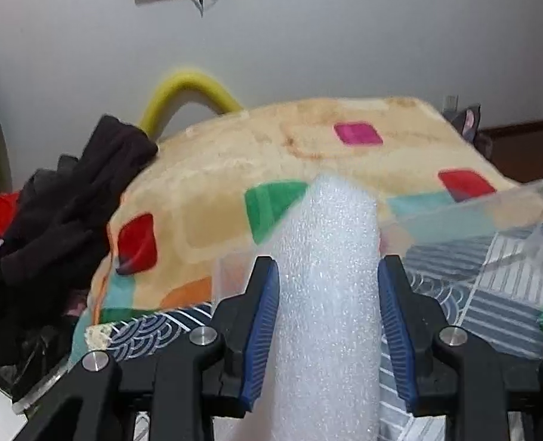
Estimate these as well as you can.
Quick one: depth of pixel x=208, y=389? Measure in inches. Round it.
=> That's 3 inches.
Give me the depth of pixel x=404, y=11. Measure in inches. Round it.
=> It's 53 inches away.
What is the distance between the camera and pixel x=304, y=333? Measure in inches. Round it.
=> I'd estimate 5 inches.
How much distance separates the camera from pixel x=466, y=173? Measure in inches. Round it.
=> That's 23 inches.
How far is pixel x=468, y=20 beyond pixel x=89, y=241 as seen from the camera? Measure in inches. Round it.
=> My estimate is 30 inches.
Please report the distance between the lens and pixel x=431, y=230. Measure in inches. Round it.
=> Estimated at 9 inches.
